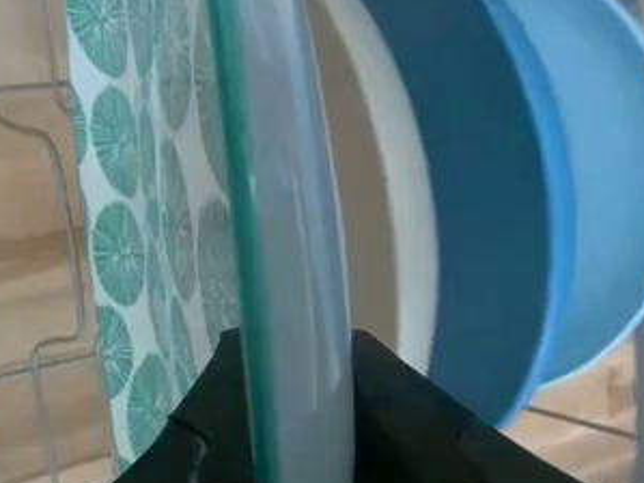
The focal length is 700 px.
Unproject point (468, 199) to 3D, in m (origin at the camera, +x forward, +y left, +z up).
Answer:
(0.191, -0.038, 0.011)

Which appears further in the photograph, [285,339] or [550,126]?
[550,126]

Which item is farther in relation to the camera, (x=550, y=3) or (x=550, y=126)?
(x=550, y=3)

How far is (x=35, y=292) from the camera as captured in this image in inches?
12.12

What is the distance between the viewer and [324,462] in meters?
0.07

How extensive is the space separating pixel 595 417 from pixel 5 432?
40.4 centimetres

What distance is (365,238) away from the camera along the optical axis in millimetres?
171

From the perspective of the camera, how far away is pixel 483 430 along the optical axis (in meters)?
0.07

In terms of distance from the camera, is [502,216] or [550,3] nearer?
[502,216]

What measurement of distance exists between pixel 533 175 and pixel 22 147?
0.22m

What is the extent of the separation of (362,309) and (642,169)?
131 mm

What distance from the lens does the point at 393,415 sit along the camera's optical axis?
0.08 m

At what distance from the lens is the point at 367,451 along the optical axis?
75 mm

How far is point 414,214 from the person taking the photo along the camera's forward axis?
0.18m

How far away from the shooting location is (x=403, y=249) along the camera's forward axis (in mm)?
172

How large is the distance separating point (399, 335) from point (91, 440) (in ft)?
0.70

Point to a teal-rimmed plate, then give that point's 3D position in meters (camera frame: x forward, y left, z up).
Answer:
(261, 182), at (0.067, 0.006, 0.006)

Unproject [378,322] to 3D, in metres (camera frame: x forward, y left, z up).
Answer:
(0.171, -0.013, -0.019)
